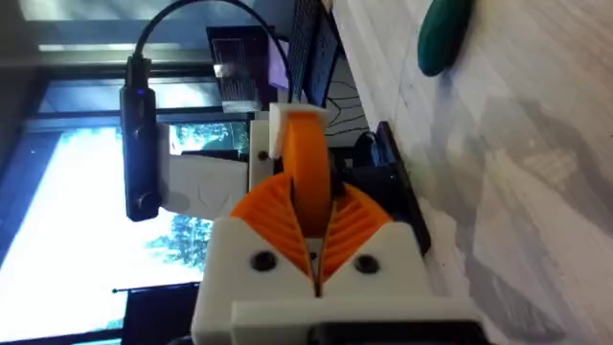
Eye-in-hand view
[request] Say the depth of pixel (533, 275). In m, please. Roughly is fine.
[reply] 0.24 m
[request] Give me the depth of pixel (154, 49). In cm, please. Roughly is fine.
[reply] 347 cm
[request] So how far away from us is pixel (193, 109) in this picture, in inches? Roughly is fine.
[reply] 135 in
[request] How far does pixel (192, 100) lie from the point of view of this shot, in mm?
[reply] 3461 mm
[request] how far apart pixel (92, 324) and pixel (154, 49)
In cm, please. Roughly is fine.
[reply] 253 cm
